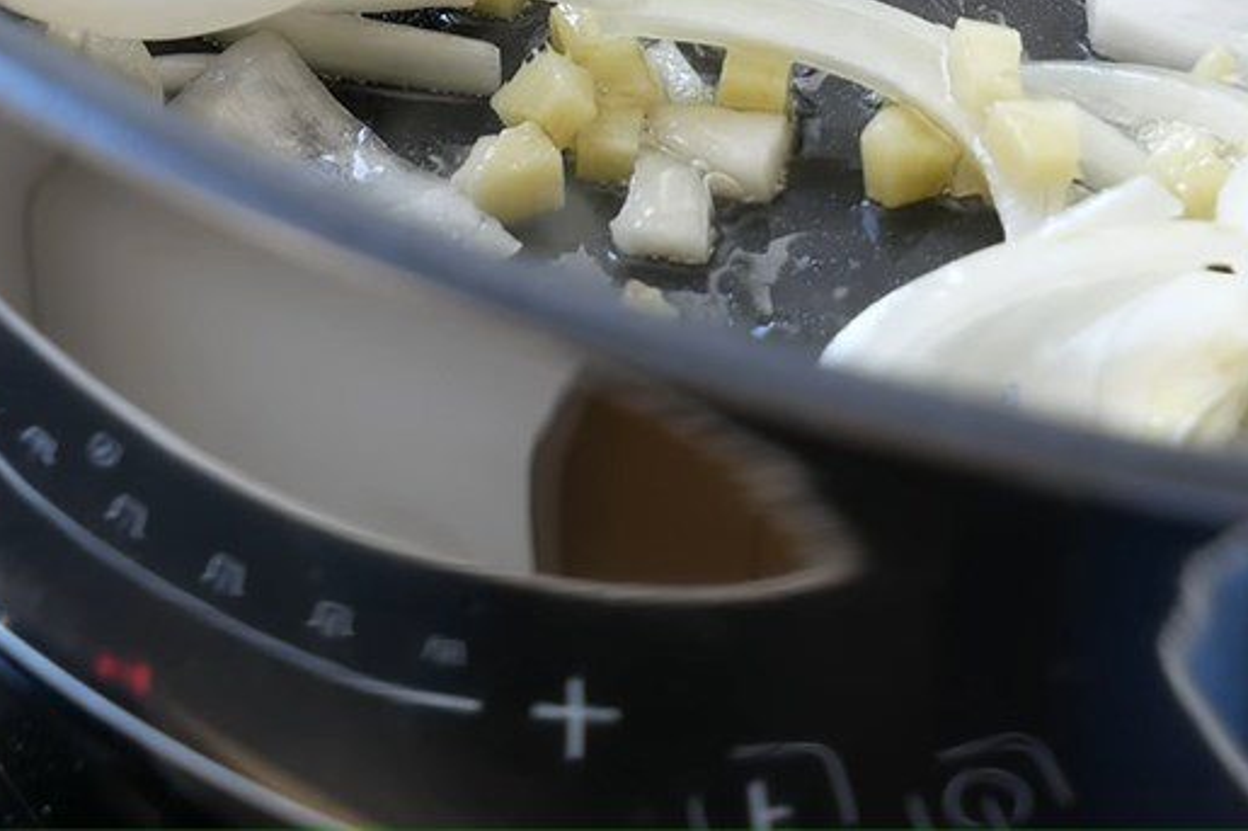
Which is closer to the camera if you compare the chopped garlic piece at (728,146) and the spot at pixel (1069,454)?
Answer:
spot at pixel (1069,454)
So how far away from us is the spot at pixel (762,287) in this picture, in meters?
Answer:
0.317
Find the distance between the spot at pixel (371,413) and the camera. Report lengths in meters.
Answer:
0.250
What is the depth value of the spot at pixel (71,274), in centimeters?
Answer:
25.7
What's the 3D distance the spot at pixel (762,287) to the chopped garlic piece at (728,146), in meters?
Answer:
0.012
